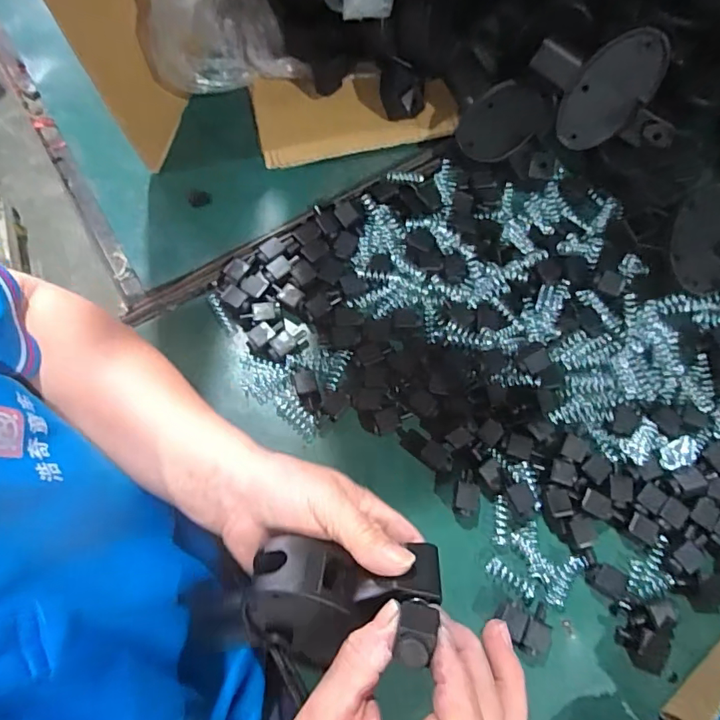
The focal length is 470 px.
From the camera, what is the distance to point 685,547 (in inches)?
14.20

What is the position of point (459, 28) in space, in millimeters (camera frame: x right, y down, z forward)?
(91, -300, 452)

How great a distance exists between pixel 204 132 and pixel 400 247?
0.854ft

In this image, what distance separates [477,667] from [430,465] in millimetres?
193

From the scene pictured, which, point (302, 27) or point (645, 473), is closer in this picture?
point (645, 473)

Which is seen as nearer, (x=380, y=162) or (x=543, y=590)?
(x=543, y=590)

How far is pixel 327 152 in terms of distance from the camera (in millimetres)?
506

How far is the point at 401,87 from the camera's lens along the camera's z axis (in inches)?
18.98

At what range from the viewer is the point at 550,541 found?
0.38 m

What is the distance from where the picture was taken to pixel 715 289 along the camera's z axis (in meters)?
0.43

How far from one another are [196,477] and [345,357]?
0.18 m

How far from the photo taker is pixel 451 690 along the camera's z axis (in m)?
0.19

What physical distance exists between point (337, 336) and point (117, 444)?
0.20 meters

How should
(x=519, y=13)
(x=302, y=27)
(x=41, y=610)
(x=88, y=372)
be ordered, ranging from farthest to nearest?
(x=302, y=27) → (x=519, y=13) → (x=88, y=372) → (x=41, y=610)

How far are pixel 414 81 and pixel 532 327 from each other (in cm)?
27.0

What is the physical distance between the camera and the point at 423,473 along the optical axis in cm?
39.5

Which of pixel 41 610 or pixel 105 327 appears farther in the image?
pixel 105 327

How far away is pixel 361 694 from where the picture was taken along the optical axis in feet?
0.69

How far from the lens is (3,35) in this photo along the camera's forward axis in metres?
0.58

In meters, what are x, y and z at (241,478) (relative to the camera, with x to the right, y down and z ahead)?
(-0.068, 0.069, 0.270)

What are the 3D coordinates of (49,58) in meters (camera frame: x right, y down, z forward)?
(-0.356, -0.344, 0.570)

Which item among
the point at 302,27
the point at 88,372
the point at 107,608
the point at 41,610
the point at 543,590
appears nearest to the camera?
the point at 41,610
